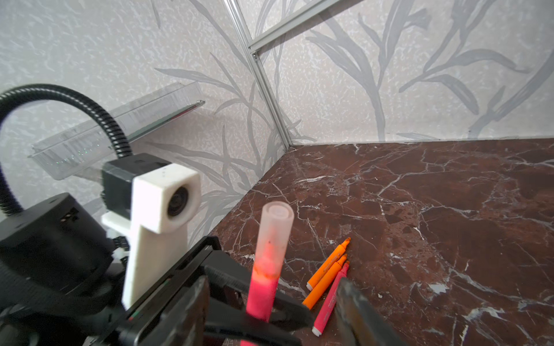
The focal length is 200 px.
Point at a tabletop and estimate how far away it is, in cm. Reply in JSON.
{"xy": [449, 210], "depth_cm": 35.4}
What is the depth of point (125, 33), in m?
0.497
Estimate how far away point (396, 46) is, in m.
0.477
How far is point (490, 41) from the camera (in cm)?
38.4
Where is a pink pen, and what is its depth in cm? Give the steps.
Location: (261, 295)
Endpoints: (255, 258), (282, 263)
Size in the image = √((282 - 255)² + (263 - 258)²) = 27 px
Actual size ≈ 1.4 cm
Distance from the camera = focal length × actual size / size in the image = 200 × 1.4 / 27 = 10.4 cm
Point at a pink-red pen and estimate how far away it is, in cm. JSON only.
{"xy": [329, 302], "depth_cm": 31.1}
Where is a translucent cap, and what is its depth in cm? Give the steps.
Location: (274, 231)
Endpoints: (267, 275), (280, 201)
Size in the image = √((280 - 267)² + (275 - 201)²) = 75 px
Actual size ≈ 3.7 cm
Distance from the camera = focal length × actual size / size in the image = 200 × 3.7 / 75 = 9.9 cm
